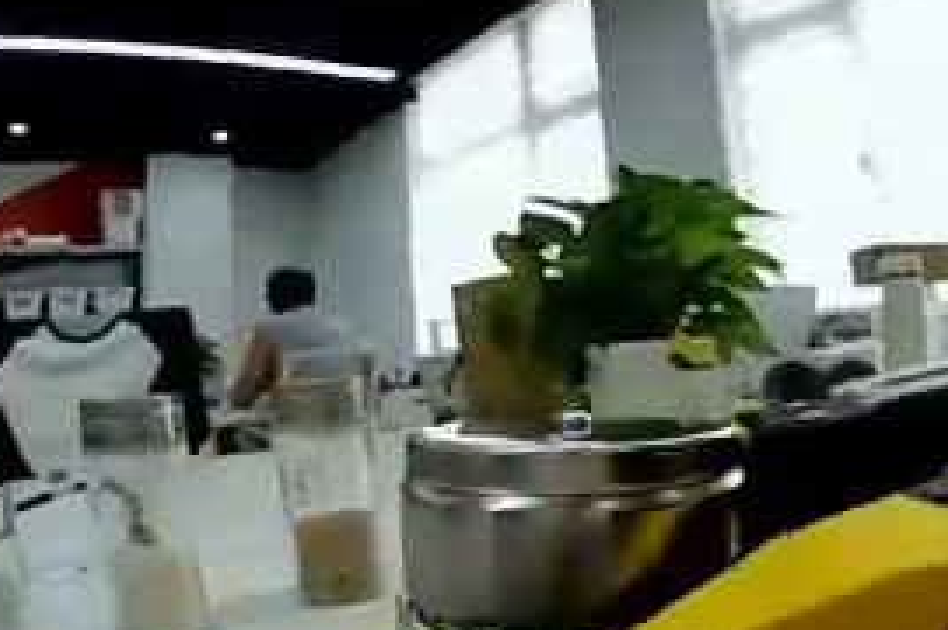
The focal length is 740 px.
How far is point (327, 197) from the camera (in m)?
5.16
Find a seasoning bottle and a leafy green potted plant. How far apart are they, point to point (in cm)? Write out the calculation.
Seasoning bottle: at (131, 432), depth ≈ 28.1 cm
Leafy green potted plant: at (627, 292), depth ≈ 90.9 cm
Difference in the image plane ≈ 27.3 cm
Depth difference = 90.9 - 28.1 = 62.8 cm
Straight-line distance = √(difference in the image plane² + depth difference²) = √(27.3² + 62.8²) = 68.5 cm
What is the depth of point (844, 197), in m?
2.40
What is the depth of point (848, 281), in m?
2.42
